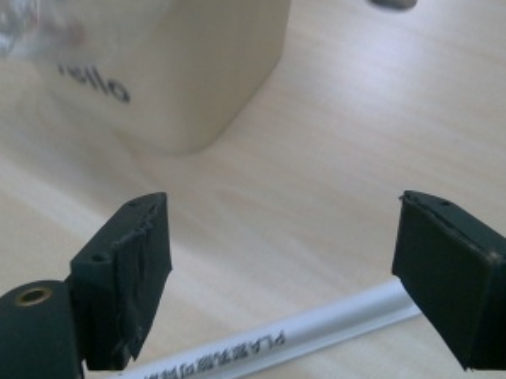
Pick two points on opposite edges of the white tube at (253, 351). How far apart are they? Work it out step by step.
Actual size ≈ 1.8 cm
Edges: (247, 332), (259, 369)
Size in pixels = sqrt((259 - 247)^2 + (369 - 332)^2) = 39 px
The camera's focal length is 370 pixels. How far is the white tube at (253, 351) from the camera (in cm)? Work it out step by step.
Distance = focal length * actual size / size in pixels = 370 * 1.8 / 39 = 17.1 cm
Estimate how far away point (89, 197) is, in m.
0.22
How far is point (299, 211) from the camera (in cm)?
22.1
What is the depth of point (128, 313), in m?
0.07
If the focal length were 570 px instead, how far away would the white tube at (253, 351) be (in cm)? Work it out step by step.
Distance = focal length * actual size / size in pixels = 570 * 1.8 / 39 = 26.3 cm
